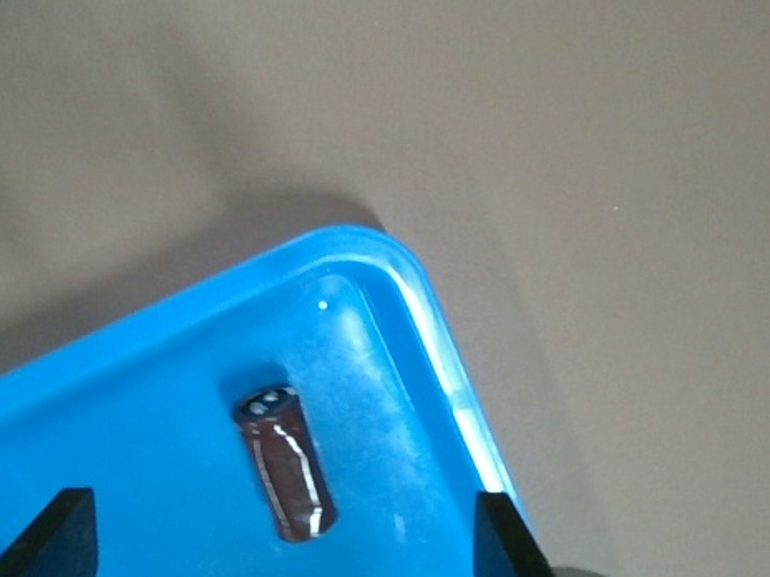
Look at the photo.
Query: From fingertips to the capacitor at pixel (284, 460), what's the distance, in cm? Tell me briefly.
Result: The Euclidean distance from the gripper fingertips to the capacitor at pixel (284, 460) is 9.7 cm.
